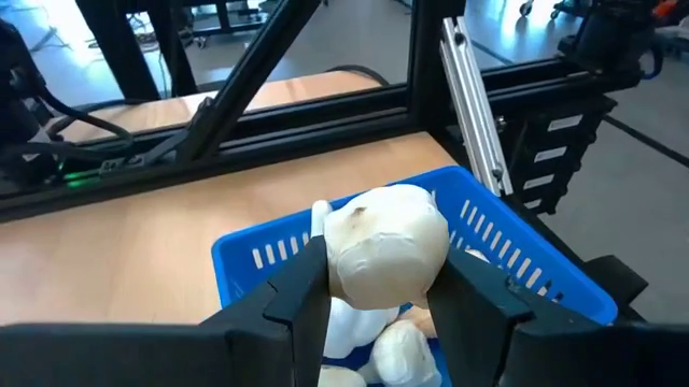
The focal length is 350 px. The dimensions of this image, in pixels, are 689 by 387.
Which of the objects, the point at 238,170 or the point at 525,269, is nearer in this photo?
the point at 525,269

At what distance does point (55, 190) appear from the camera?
27.5cm

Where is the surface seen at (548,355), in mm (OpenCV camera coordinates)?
(29, 23, 49)

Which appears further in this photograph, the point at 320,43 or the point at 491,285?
the point at 320,43

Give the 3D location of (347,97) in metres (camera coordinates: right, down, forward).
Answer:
(0.000, -0.106, 0.369)

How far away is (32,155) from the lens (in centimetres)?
27.2

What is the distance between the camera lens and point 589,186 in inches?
51.14

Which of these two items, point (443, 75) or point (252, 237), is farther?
point (443, 75)

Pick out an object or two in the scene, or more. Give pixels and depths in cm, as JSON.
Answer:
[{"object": "white garlic bulb", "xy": [388, 240], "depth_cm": 8.2}, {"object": "blue basket", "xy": [518, 249], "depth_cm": 17.9}]

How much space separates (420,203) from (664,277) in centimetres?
128.1

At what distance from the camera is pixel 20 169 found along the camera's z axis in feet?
0.876

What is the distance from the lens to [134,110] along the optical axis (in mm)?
413

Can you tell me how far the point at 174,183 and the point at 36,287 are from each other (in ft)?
0.382

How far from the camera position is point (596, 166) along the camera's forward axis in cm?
139.2

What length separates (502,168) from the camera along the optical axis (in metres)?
0.280

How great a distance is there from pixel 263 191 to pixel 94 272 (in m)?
0.129

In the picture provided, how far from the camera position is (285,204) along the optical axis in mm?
278

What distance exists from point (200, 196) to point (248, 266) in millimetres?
136
